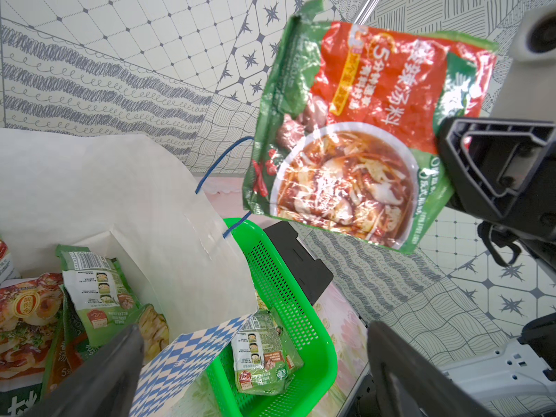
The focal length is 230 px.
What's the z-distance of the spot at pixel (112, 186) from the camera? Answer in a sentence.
The camera is 325 mm from the spot at pixel (112, 186).

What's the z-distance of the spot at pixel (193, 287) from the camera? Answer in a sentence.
The camera is 327 mm from the spot at pixel (193, 287).

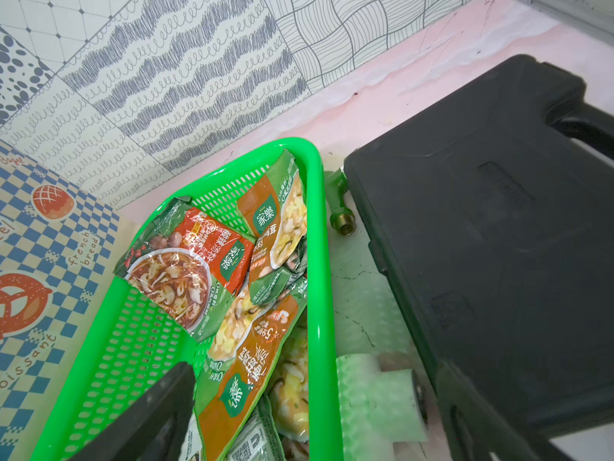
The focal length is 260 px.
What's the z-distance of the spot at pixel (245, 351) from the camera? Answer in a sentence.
The camera is 236 mm from the spot at pixel (245, 351).

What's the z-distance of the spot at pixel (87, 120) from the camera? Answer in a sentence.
The camera is 566 mm from the spot at pixel (87, 120).

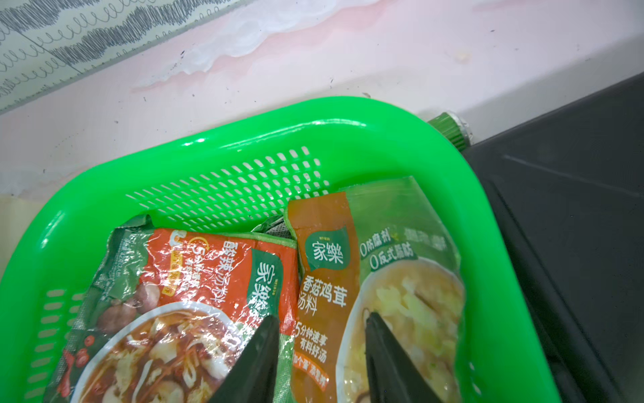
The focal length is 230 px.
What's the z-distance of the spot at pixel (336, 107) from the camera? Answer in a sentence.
The camera is 114 mm from the spot at pixel (336, 107).

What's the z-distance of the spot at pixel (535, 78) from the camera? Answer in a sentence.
The camera is 189 mm from the spot at pixel (535, 78).

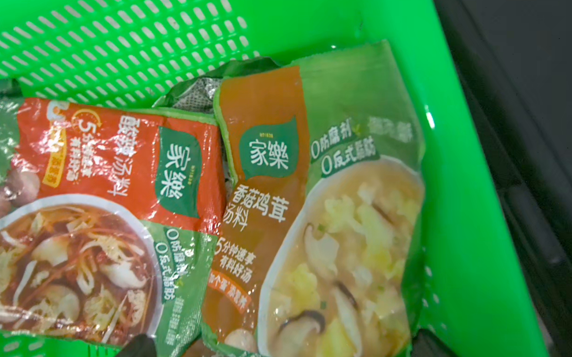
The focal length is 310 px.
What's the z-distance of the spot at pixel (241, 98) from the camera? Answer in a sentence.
The camera is 152 mm from the spot at pixel (241, 98).

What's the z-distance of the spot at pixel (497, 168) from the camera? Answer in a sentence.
The camera is 123 mm from the spot at pixel (497, 168).

